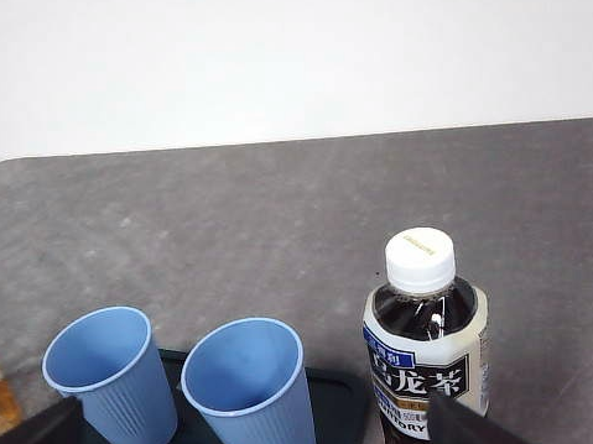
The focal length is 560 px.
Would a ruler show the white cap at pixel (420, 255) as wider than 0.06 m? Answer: no
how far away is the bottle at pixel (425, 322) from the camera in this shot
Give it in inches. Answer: 10.2 in
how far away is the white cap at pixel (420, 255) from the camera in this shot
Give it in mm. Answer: 253 mm
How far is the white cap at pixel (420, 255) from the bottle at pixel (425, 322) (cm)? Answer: 3.2 cm
